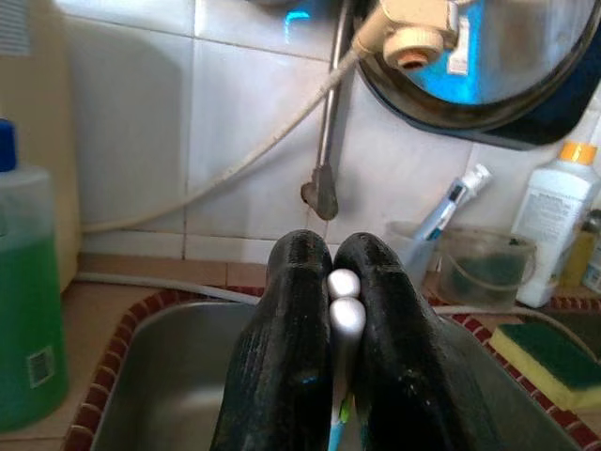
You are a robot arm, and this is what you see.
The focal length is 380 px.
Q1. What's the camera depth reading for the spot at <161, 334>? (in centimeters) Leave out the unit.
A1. 38.9

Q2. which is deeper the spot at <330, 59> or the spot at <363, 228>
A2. spot at <363, 228>

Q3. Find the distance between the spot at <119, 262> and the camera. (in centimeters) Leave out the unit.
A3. 45.3

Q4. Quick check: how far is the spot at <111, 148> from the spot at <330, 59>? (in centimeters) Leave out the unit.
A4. 26.7

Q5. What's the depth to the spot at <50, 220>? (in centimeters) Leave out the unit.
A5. 23.0

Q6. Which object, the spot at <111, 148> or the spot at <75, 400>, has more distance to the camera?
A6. spot at <111, 148>

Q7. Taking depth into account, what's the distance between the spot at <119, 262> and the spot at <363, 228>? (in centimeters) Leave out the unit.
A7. 31.4

